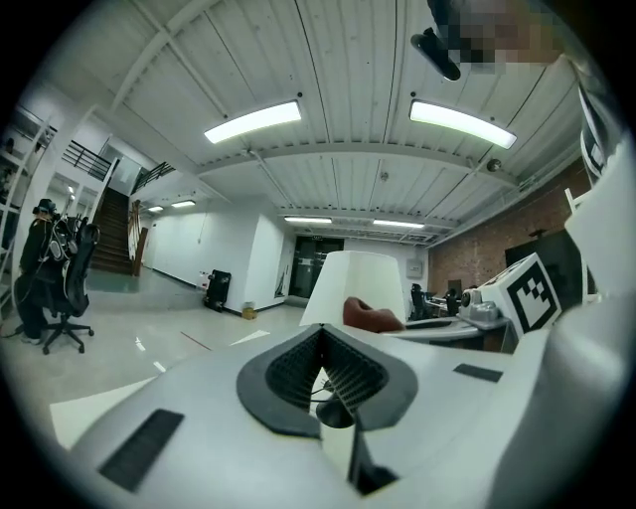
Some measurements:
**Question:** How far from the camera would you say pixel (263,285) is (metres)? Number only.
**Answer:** 3.623

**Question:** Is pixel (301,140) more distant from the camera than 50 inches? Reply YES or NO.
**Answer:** YES

